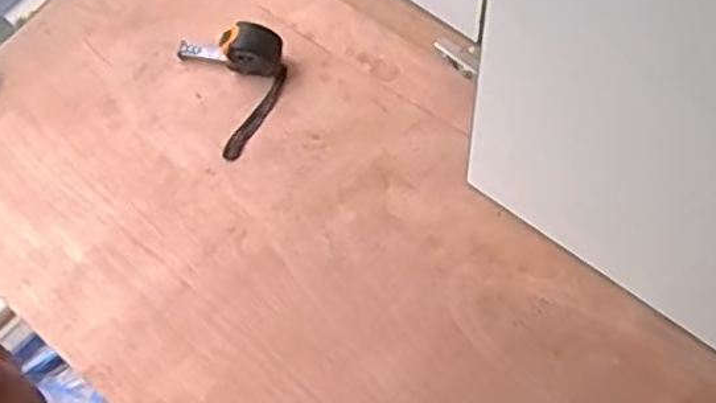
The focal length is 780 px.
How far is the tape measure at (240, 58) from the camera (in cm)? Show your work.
Edge pixels: (183, 40), (236, 160)
Physical size ≈ 13.6 cm
Apparent size = √((236 − 183)² + (160 − 40)²) = 131 px
Depth = focal length × physical size ÷ apparent size = 780 × 13.6 ÷ 131 = 81.0 cm
